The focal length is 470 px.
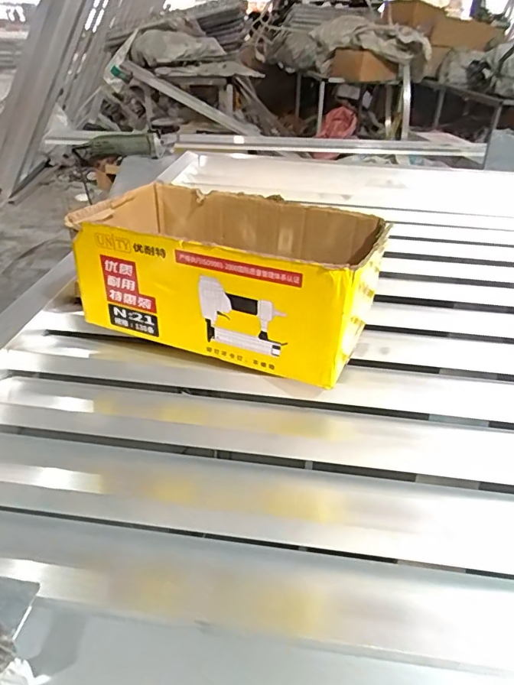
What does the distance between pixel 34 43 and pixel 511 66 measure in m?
2.276

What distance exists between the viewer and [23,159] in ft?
8.310

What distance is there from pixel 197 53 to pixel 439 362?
2580mm

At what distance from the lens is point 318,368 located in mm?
421

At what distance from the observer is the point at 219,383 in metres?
0.471

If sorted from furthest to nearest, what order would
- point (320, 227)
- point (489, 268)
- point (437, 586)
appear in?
point (489, 268), point (320, 227), point (437, 586)

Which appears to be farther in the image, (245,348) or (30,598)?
(245,348)

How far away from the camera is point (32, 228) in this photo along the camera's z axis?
7.427 ft

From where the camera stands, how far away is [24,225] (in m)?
2.301

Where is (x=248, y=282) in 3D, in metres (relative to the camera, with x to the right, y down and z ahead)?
(-0.008, -0.052, 0.407)

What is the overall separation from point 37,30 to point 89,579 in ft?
9.064

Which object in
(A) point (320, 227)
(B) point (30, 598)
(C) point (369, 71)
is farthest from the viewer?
(C) point (369, 71)

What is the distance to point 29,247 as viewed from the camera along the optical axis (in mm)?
2175

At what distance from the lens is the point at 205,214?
560 millimetres

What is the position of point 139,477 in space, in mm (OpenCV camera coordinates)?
(-93, 107, 373)

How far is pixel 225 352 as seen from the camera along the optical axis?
0.457 metres

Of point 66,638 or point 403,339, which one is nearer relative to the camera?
point 66,638

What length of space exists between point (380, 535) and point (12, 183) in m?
2.773

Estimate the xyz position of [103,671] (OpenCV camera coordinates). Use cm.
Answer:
(-7.9, 17.0, 24.5)

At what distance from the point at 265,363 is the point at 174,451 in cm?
11.5

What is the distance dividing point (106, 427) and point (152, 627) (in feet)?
0.610

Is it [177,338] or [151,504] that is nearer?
[151,504]

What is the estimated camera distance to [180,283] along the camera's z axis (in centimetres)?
44.1
